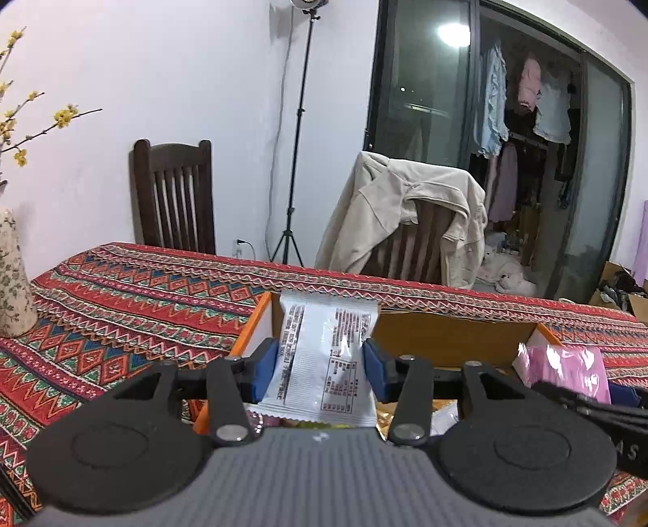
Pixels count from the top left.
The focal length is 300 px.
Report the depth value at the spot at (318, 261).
1193 mm

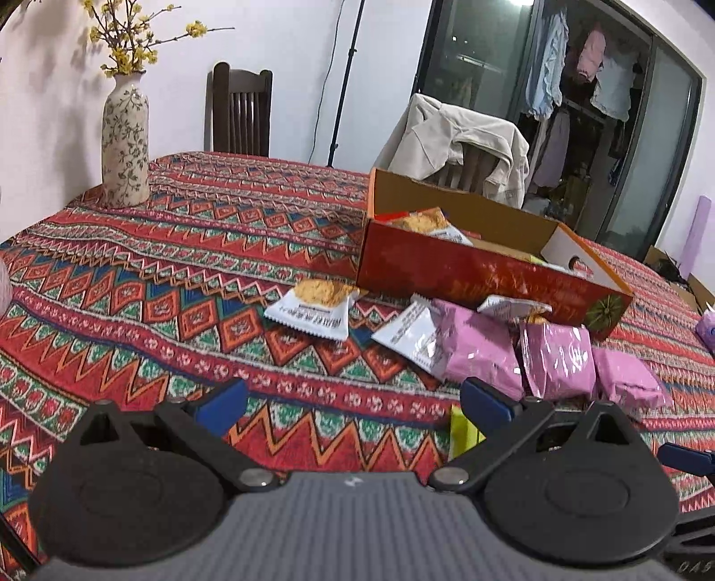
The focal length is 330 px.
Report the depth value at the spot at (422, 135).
1123 mm

